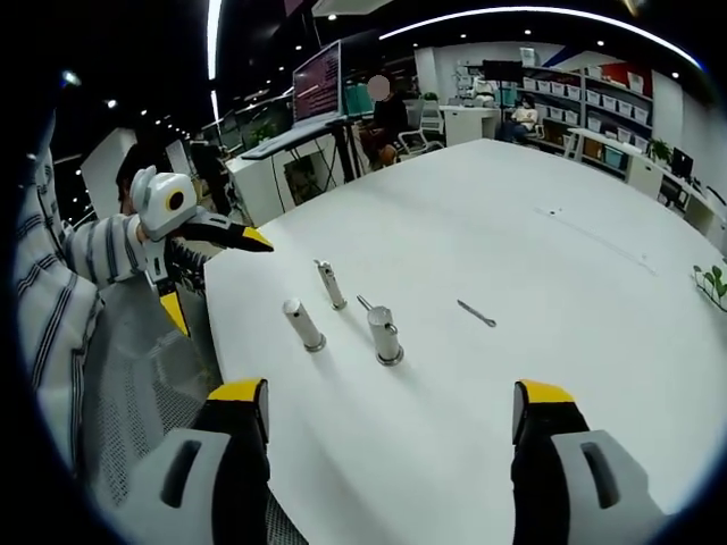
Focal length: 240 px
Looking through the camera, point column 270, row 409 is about 19.8 cm away.
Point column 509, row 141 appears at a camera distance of 298.0 cm.
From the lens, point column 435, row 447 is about 15.4 cm away.
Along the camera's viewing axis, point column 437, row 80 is 400.5 cm out.
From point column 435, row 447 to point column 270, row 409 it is 16.0 cm.
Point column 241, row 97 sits 345.3 cm from the camera.
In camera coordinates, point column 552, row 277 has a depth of 26.0 cm.
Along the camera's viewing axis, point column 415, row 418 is 17.8 cm out.
